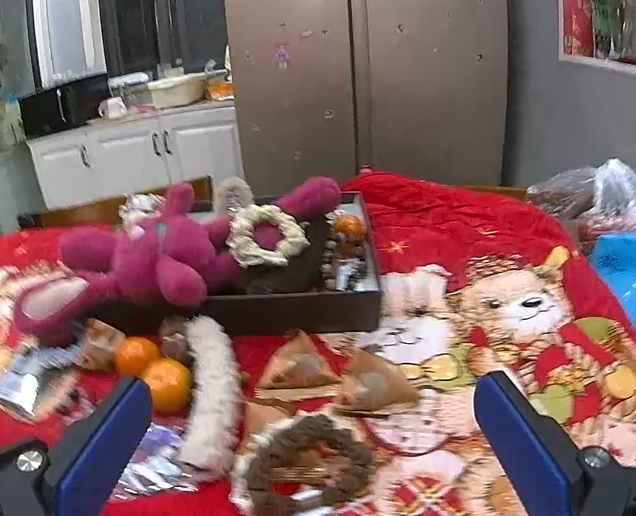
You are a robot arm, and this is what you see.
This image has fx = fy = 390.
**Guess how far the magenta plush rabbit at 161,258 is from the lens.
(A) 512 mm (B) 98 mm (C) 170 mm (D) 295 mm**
D

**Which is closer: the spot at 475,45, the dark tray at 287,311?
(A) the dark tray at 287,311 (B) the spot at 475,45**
A

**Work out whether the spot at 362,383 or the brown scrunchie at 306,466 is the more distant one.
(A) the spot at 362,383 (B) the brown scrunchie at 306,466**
A

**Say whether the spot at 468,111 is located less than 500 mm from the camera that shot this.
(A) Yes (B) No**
B

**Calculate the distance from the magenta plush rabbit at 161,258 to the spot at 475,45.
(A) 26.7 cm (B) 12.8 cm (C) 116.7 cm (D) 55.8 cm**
C

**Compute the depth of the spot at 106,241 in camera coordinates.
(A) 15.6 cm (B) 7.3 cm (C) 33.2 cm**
C

